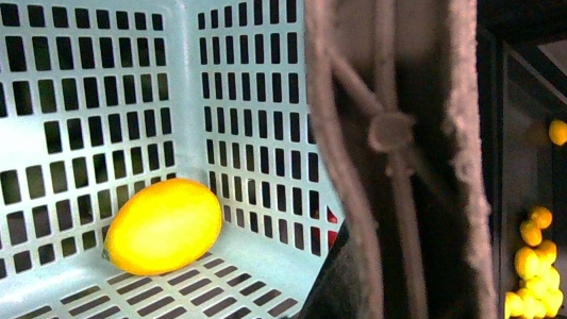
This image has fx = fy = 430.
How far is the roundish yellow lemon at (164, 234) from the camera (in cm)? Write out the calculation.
Actual size ≈ 6.3 cm
Edge pixels: (142, 189), (181, 267)
Size in the image = sqrt((181 - 142)^2 + (267 - 189)^2) = 87 px
Distance from the camera = focal length * actual size / size in the image = 430 * 6.3 / 87 = 31.1 cm
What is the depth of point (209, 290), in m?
0.287
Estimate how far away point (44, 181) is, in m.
0.272
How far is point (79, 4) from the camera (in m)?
0.271
